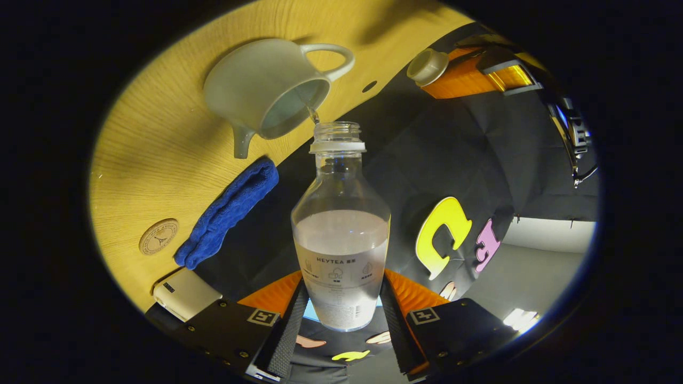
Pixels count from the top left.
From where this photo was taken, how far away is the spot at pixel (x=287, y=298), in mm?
89mm
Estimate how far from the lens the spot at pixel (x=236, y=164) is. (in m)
0.264m
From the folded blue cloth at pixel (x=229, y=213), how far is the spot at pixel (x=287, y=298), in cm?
29.3cm
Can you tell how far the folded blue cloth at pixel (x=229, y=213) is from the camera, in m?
0.298m
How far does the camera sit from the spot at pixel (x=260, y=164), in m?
0.314m
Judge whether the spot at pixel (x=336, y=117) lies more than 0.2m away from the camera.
yes
